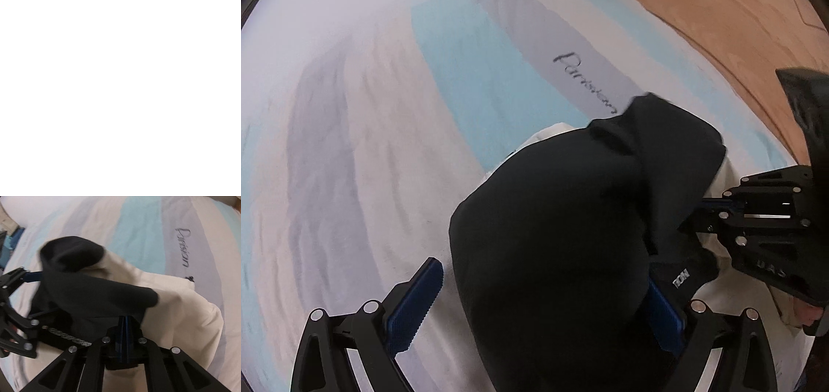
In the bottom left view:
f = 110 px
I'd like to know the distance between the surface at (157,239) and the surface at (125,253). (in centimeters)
About 10.8 cm.
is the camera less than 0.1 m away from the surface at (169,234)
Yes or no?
No.
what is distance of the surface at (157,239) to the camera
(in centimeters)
About 26.7 cm.
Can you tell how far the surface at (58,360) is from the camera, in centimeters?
About 5.2 cm.
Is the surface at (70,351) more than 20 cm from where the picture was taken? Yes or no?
No.
